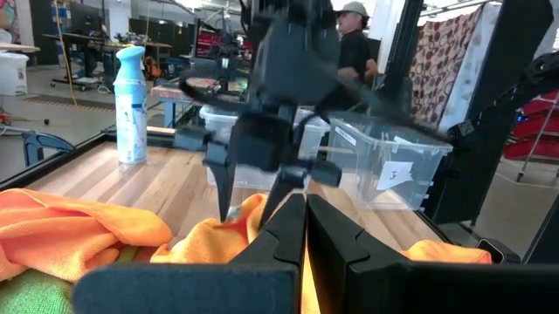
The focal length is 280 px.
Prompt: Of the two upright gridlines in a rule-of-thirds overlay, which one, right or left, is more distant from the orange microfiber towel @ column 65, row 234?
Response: right

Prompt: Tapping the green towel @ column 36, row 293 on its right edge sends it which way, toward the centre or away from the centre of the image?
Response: away from the centre

